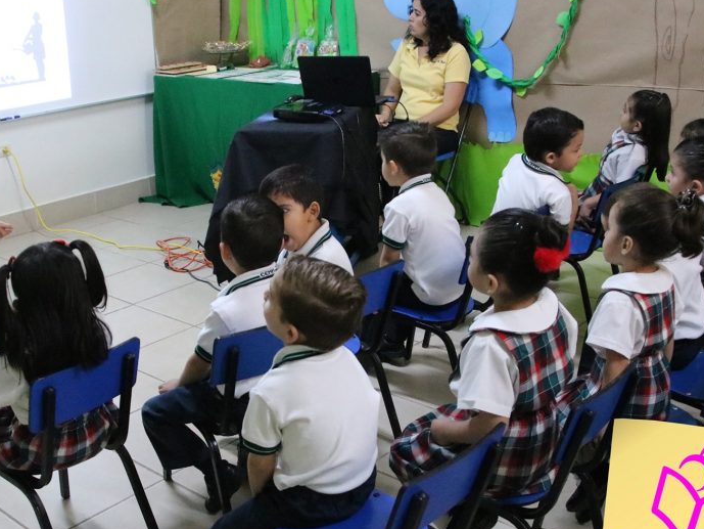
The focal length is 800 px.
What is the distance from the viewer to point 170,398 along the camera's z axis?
6.65 feet

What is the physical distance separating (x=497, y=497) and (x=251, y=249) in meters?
0.83

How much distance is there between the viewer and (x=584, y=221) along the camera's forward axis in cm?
337

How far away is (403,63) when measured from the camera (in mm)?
4435

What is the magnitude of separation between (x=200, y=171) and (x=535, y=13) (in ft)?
7.15

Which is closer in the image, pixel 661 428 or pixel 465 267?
pixel 661 428

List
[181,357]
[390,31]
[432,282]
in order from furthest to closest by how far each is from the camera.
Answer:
[390,31], [181,357], [432,282]

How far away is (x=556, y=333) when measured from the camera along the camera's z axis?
1.65 metres

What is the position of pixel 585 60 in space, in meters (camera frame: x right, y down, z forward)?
(1.16, -1.01, 4.09)

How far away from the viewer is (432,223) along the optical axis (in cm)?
258

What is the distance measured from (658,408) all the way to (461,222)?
111 inches

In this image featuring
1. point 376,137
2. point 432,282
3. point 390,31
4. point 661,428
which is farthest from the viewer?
point 390,31

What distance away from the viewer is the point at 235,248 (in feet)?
6.56

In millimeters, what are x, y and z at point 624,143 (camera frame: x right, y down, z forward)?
(1128, -499, 3398)

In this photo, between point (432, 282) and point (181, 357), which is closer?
point (432, 282)

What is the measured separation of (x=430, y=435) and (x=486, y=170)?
3.02m

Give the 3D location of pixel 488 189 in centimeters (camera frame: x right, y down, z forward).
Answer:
(76, -42, 455)

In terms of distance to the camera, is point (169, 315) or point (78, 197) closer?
point (169, 315)

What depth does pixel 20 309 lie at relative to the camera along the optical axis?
166 centimetres

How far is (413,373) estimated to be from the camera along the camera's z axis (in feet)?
9.72

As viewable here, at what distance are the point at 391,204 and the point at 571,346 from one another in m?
1.04

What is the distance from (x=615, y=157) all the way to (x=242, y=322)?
2074mm

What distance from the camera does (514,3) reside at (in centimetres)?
423
